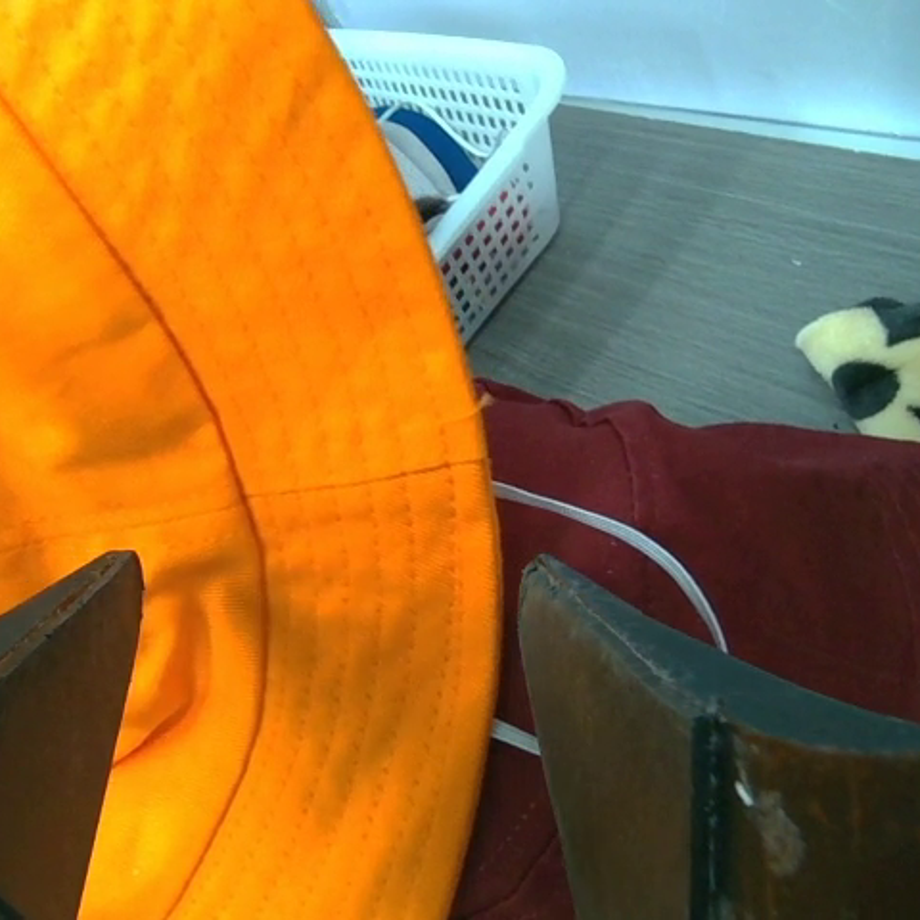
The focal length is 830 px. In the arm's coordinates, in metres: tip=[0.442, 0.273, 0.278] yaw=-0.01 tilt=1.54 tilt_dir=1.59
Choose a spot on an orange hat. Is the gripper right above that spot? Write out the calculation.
Orange hat: pixel (127, 355)
Going straight down, the gripper lands at: (323, 570)
Error right in the image ~ -0.013 m
Error up in the image ~ 0.024 m
Image right, in the arm's axes = (cos(yaw), sin(yaw)) = (cos(-0.01), sin(-0.01)) = (1.000, -0.010)
Image up, in the arm's axes = (-sin(yaw), cos(yaw)) = (0.010, 1.000)
Move = error right * image right + error up * image up = -0.013 * (1.000, -0.010) + 0.024 * (0.010, 1.000) = (-0.013, 0.024) m
Target = tip + move = (0.442, 0.273) + (-0.013, 0.024) = (0.429, 0.297) m
Length of the move = sqrt((-0.013)**2 + 0.024**2) = 0.027 m
Lined up (within 0.02 m)? 0.027 >= 0.02, so no
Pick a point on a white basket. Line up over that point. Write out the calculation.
White basket: pixel (483, 85)
Going straight down, the gripper lands at: (323, 570)
Error right in the image ~ 0.010 m
Error up in the image ~ 0.411 m
Image right, in the arm's axes = (cos(yaw), sin(yaw)) = (cos(-0.01), sin(-0.01)) = (1.000, -0.010)
Image up, in the arm's axes = (-sin(yaw), cos(yaw)) = (0.010, 1.000)
Move = error right * image right + error up * image up = 0.010 * (1.000, -0.010) + 0.411 * (0.010, 1.000) = (0.014, 0.411) m
Target = tip + move = (0.442, 0.273) + (0.014, 0.411) = (0.456, 0.684) m
Length of the move = sqrt(0.014**2 + 0.411**2) = 0.411 m
Already lined up (within 0.02 m)? 0.411 >= 0.02, so no
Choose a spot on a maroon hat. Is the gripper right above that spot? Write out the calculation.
Maroon hat: pixel (861, 556)
Going straight down, the gripper lands at: (323, 570)
Error right in the image ~ 0.087 m
Error up in the image ~ 0.022 m
Image right, in the arm's axes = (cos(yaw), sin(yaw)) = (cos(-0.01), sin(-0.01)) = (1.000, -0.010)
Image up, in the arm's axes = (-sin(yaw), cos(yaw)) = (0.010, 1.000)
Move = error right * image right + error up * image up = 0.087 * (1.000, -0.010) + 0.022 * (0.010, 1.000) = (0.087, 0.021) m
Target = tip + move = (0.442, 0.273) + (0.087, 0.021) = (0.529, 0.294) m
Length of the move = sqrt(0.087**2 + 0.021**2) = 0.089 m
Lined up (within 0.02 m)? 0.089 >= 0.02, so no
